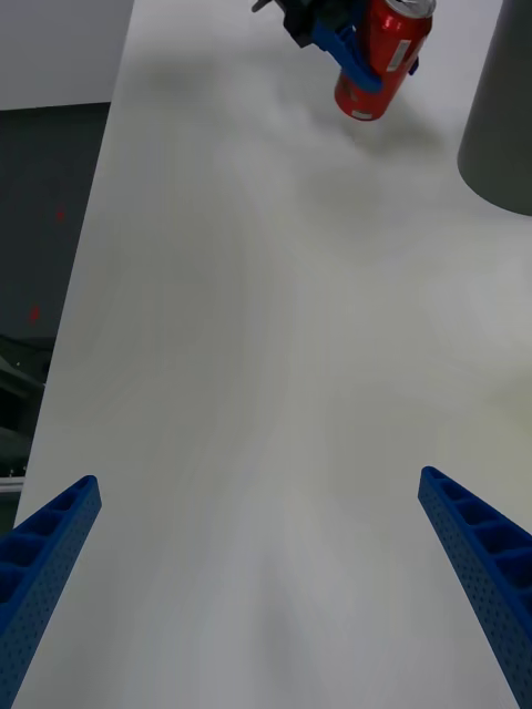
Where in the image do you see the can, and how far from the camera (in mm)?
(380, 55), 391 mm

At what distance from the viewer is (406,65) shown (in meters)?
0.403

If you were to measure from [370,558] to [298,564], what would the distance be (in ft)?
0.159

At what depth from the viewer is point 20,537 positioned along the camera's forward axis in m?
0.116

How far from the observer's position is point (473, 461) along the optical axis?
0.325 meters

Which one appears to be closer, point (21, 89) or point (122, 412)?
point (122, 412)

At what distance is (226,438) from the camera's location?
325 millimetres

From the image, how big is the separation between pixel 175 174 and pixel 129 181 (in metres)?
0.049

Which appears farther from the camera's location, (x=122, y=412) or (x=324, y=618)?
(x=122, y=412)

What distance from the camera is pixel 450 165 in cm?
48.4

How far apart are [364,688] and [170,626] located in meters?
0.122

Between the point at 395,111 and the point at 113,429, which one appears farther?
the point at 395,111

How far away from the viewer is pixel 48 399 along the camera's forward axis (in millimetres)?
341

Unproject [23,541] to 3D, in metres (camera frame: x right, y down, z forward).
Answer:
(-0.064, 0.049, 0.116)

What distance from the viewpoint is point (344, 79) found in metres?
0.437

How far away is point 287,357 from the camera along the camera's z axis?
360mm

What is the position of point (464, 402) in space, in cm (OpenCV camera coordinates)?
(16.4, 3.6, 34.9)

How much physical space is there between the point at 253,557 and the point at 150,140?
0.443 m
